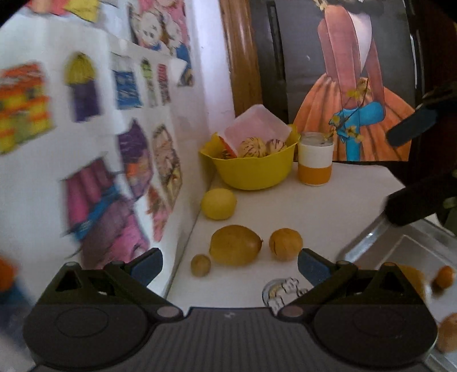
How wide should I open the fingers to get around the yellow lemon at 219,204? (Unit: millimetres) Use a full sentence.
The real width of the yellow lemon at 219,204 is roughly 61 mm.
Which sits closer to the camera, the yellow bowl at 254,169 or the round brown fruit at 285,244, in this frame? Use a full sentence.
Of the yellow bowl at 254,169 and the round brown fruit at 285,244, nearest the camera position is the round brown fruit.
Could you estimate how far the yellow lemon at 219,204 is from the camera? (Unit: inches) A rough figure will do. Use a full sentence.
In this image, the depth of the yellow lemon at 219,204 is roughly 14 in.
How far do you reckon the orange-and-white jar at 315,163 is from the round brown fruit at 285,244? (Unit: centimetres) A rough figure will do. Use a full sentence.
The orange-and-white jar at 315,163 and the round brown fruit at 285,244 sit about 23 cm from each other.
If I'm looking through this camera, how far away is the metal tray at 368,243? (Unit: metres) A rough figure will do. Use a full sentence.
From the lens, the metal tray at 368,243 is about 0.26 m away.
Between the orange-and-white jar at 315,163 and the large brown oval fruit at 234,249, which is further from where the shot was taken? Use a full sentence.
Measured from the camera, the farther of the large brown oval fruit at 234,249 and the orange-and-white jar at 315,163 is the orange-and-white jar.
